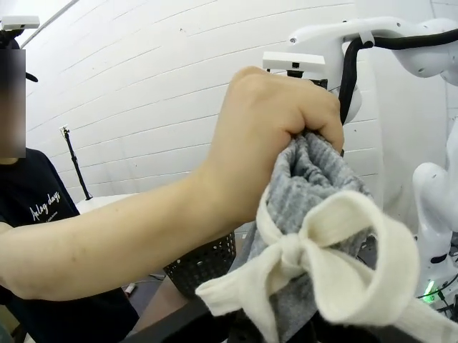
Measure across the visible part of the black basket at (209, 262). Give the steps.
Real size ≈ 19.4 cm
Edge pixels: (174, 285), (235, 248)
Apparent size = √((235 − 174)² + (285 − 248)²) = 71 px
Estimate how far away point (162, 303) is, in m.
0.666
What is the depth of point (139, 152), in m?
2.063
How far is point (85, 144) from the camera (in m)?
2.185
